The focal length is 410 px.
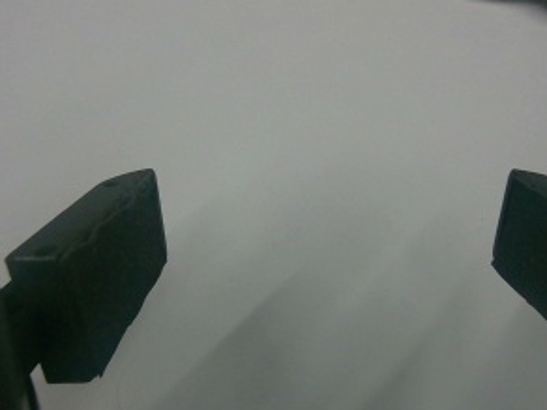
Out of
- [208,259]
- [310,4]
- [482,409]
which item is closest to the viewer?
[482,409]

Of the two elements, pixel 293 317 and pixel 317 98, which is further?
pixel 317 98

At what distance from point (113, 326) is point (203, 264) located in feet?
0.185

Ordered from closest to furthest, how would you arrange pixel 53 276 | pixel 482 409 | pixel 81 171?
pixel 53 276, pixel 482 409, pixel 81 171

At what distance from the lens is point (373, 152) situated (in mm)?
159

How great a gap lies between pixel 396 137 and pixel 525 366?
9.3 centimetres

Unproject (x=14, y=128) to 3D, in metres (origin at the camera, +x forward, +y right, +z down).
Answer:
(0.177, -0.107, -0.032)

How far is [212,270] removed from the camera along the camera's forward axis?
133mm

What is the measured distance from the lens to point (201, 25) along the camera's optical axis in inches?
8.55

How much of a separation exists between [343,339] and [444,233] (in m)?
0.052

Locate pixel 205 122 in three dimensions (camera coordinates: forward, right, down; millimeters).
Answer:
(174, -28, -35)

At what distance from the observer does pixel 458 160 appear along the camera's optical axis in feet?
0.504

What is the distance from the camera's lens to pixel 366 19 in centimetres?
21.4

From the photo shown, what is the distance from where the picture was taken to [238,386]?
0.113 meters

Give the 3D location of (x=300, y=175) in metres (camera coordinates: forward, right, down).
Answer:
(0.154, 0.011, -0.011)

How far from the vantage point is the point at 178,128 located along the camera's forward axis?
172 millimetres

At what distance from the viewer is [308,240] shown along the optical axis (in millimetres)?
137

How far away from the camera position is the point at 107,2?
0.234 m

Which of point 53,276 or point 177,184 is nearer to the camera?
point 53,276

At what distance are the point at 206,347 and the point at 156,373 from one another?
0.050ft

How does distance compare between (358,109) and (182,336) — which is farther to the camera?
(358,109)

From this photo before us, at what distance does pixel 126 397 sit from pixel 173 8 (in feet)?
0.648

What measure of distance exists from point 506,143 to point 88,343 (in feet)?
0.523
